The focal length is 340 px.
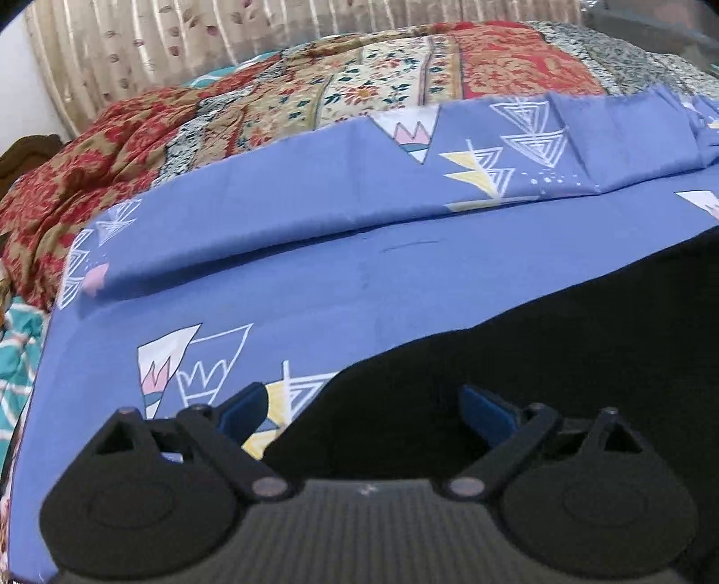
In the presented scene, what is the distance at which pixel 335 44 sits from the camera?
2.048ft

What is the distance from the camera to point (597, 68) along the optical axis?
14.76 inches

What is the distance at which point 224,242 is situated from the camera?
31.6 cm

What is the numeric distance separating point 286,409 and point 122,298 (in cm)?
31.1

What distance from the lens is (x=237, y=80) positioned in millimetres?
683

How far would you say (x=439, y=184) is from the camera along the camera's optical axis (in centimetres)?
30.6

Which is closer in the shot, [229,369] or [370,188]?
[229,369]

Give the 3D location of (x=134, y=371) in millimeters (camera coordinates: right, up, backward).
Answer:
(-225, -60, -261)

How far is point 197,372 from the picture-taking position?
23.7 cm

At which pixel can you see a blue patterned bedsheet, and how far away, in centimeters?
(314, 278), 27.7 centimeters

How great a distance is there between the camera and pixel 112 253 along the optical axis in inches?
14.03

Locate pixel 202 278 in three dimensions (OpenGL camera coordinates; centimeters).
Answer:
(-17.9, 3.3, -32.9)

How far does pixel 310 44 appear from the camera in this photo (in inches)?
25.99

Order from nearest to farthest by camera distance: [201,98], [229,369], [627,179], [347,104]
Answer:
[229,369], [627,179], [347,104], [201,98]

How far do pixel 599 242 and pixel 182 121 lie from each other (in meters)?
0.63

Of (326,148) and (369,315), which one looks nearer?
(369,315)

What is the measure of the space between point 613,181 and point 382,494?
38.1 centimetres

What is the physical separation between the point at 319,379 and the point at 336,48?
77.3 centimetres
